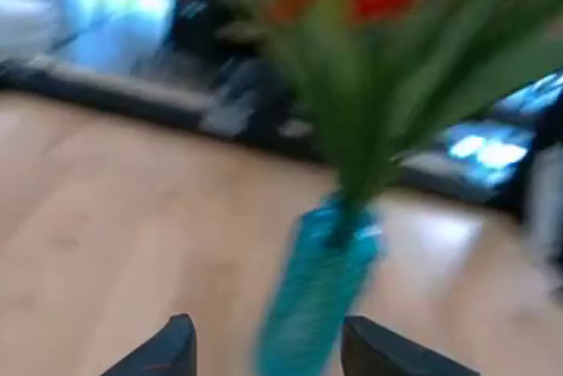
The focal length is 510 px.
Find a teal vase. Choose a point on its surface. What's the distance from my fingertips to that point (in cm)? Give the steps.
Where the fingertips would meet: pixel (270, 349), depth ≈ 11.0 cm
Teal vase: pixel (314, 312), depth ≈ 31.9 cm
Ahead = object depth - fingertip depth = 31.9 - 11.0 = 20.9 cm
Right of the fingertips ≈ 4.7 cm
Down from the fingertips ≈ 1.4 cm
Total distance = sqrt(ahead^2 + right^2 + down^2) = sqrt(20.9^2 + 4.7^2 + 1.4^2) = 21.5 cm
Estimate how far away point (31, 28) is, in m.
2.23
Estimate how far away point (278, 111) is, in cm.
68.8
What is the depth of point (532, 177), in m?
0.70
